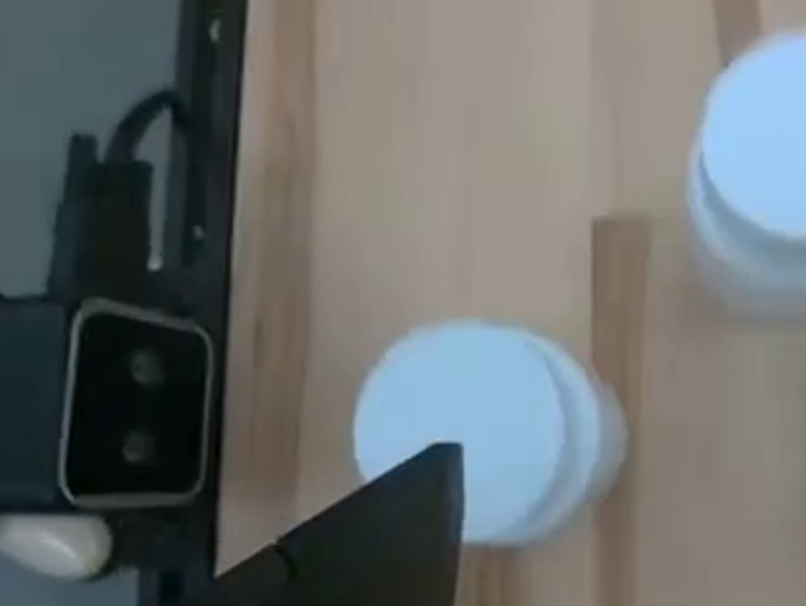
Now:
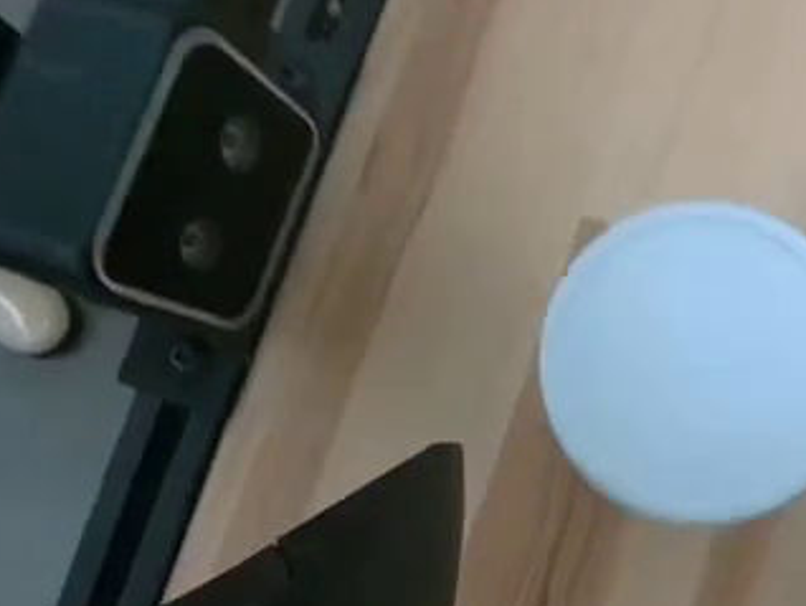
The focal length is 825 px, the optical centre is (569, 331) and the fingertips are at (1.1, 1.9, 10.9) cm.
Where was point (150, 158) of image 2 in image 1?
[79, 401]
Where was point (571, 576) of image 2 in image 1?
[500, 596]
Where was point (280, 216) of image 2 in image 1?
[200, 406]
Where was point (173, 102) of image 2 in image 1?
[83, 360]
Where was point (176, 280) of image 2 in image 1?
[128, 479]
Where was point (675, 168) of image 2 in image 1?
[478, 268]
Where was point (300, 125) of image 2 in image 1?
[192, 338]
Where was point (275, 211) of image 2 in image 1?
[195, 403]
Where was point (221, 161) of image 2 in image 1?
[137, 384]
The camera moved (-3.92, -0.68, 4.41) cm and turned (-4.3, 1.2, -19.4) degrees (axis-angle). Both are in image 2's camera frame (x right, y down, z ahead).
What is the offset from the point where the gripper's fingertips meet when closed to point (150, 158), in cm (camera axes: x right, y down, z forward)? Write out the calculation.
In image 1: (79, 401)
Lens distortion: small
Corrected for the turn = (79, 401) rotated by (4.3, -1.2, 19.4) degrees = (69, 168)
Parallax in x = 69 - 150 = -81 px
Pixels from centre = 69 - 569 = -500 px
Depth = (focal length * move right - pixels from centre * move ahead) / parallax = (825 * (-3.92) - (-500) * 4.41) / (-81) = (-3234 - (-2205)) / (-81) = -1029 / (-81) = 12.7 cm
Right of the camera = (x - centre x) * depth / focal length = (150 - 569) * 12.7 / 825 = -6.5 cm
Down from the camera = (y - centre y) * depth / focal length = (158 - 331) * 12.7 / 825 = -2.7 cm
Offset = (right, down, depth) - fingertips = (-6.5, -2.7, 12.7) - (1.1, 1.9, 10.9) = (-7.6, -4.6, 1.8) cm
Would closing now pinch that exact spot? no
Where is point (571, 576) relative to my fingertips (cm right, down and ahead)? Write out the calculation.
In image 1: (500, 596)
Lens distortion: small
Corrected for the turn = (500, 596) rotated by (4.3, -1.2, 19.4) degrees = (412, 491)
Parallax in x = 412 - 571 = -159 px
Pixels from centre = 412 - 569 = -157 px
Depth = (focal length * move right - pixels from centre * move ahead) / parallax = (825 * (-3.92) - (-157) * 4.41) / (-159) = (-3234 - (-692.37)) / (-159) = -2541.63 / (-159) = 16.0 cm
Right of the camera = (x - centre x) * depth / focal length = (571 - 569) * 16.0 / 825 = 0.0 cm
Down from the camera = (y - centre y) * depth / focal length = (576 - 331) * 16.0 / 825 = 4.8 cm
Offset = (right, down, depth) - fingertips = (0.0, 4.8, 16.0) - (1.1, 1.9, 10.9) = (-1.1, 2.9, 5.1) cm
Would closing now pinch that exact spot? no
